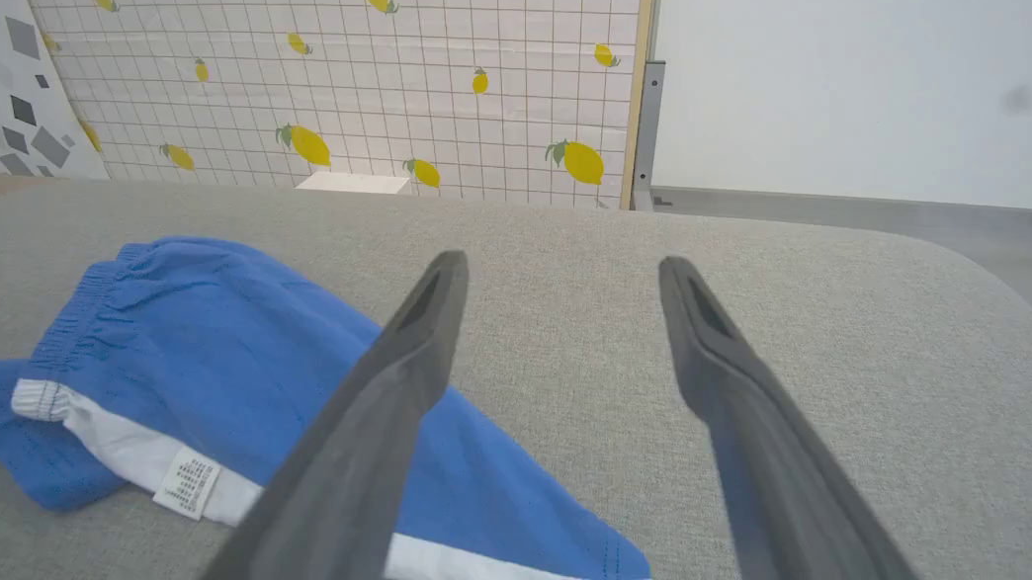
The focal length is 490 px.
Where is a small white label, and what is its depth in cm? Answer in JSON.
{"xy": [191, 477], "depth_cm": 22.7}
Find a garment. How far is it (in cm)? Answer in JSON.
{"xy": [200, 349], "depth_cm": 25.3}
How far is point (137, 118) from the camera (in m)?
1.06
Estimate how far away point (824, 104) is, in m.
1.04
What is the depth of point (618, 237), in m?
0.44
